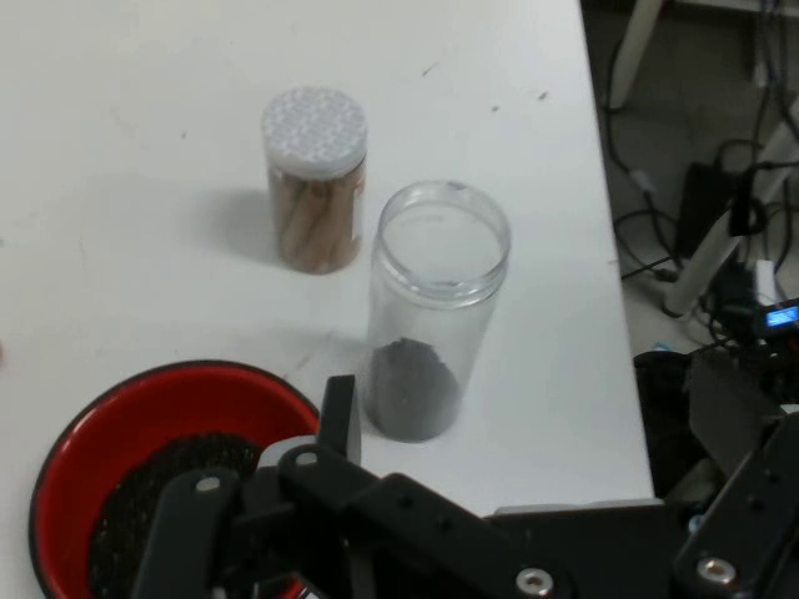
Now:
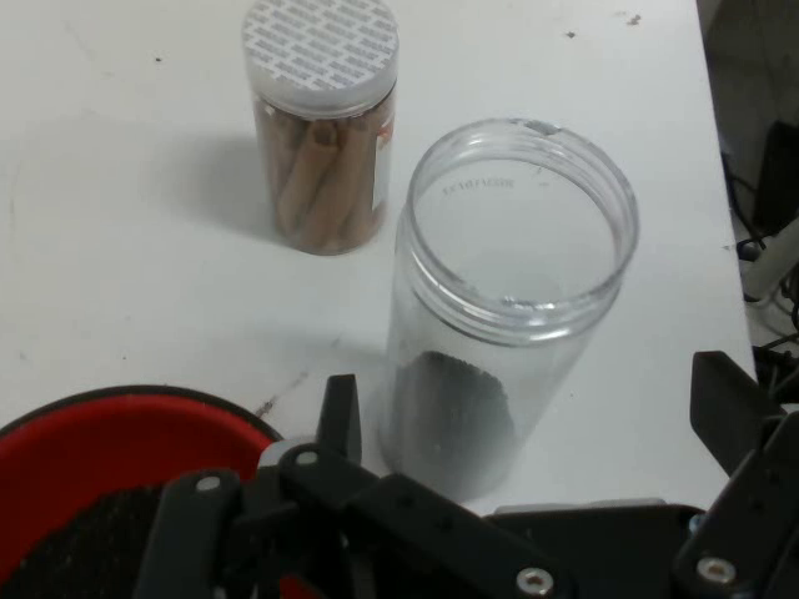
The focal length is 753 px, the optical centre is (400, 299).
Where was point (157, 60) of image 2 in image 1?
[182, 136]
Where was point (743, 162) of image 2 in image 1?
[664, 198]
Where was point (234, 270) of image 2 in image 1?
[251, 288]
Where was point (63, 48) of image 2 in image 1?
[109, 128]
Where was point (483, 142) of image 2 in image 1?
[422, 194]
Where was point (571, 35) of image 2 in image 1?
[495, 109]
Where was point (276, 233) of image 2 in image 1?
[281, 260]
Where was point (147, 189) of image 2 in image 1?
[183, 232]
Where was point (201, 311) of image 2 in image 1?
[229, 319]
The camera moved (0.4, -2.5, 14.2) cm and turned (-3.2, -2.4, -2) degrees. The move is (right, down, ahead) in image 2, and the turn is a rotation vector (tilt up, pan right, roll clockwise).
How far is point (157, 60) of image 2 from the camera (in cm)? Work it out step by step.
Match in image 1: (182, 136)
Lens distortion: small
Corrected for the turn = (182, 136) rotated by (3.2, 2.4, 2) degrees = (220, 86)
Shift in x = 220 - 157 = 63 px
Pixels from centre = 220 - 400 = -180 px
Depth = (focal length · move right - pixels from centre · move ahead) / shift = (753 · 0.4 - (-180) · 14.2) / 63 = (301.2 - (-2556)) / 63 = 2857.2 / 63 = 45.4 cm
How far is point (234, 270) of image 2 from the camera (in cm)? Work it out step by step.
Match in image 1: (251, 288)
Lens distortion: small
Corrected for the turn = (251, 288) rotated by (3.2, 2.4, 2) degrees = (284, 241)
Shift in x = 284 - 234 = 50 px
Pixels from centre = 284 - 400 = -116 px
Depth = (focal length · move right - pixels from centre · move ahead) / shift = (753 · 0.4 - (-116) · 14.2) / 50 = (301.2 - (-1647.2)) / 50 = 1948.4 / 50 = 39.0 cm
